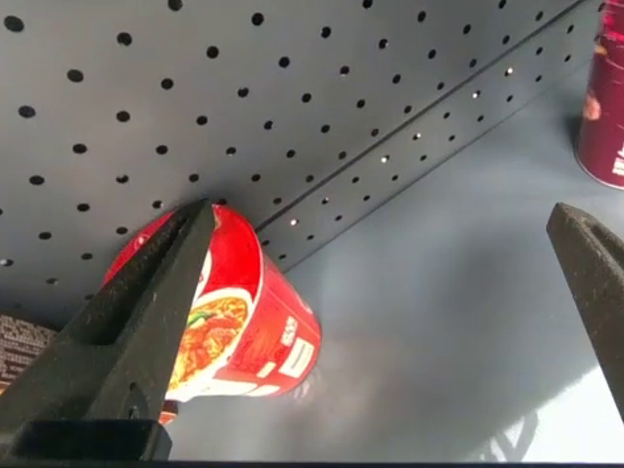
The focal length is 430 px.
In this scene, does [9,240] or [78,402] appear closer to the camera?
[78,402]

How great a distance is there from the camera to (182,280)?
10.7 cm

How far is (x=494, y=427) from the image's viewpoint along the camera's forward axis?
0.719 ft

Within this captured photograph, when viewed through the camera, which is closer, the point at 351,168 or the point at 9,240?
the point at 9,240

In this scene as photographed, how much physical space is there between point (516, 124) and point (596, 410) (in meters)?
0.193

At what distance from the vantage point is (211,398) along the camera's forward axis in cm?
30.2

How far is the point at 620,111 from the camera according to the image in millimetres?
211

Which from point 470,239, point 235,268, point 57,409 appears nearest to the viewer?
point 57,409

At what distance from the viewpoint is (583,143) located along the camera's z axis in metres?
0.252

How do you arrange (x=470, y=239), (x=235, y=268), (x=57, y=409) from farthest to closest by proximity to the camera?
(x=470, y=239)
(x=235, y=268)
(x=57, y=409)

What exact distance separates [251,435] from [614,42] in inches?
11.64

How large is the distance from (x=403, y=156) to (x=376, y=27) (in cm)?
9.7

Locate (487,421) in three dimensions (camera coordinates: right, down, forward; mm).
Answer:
(94, 100, 222)

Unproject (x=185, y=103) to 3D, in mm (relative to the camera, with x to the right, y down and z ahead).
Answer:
(-60, -62, 211)

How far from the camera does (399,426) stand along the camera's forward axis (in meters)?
0.244

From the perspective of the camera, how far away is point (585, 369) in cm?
21.1

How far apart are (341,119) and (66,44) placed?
13.8cm

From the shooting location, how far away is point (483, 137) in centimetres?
30.7

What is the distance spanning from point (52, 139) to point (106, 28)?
0.183 ft

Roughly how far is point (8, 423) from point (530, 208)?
274mm

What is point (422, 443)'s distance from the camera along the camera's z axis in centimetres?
23.3

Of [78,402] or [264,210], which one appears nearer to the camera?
[78,402]

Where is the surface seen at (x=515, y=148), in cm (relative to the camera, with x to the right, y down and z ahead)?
(14.1, -6.0, 29.1)
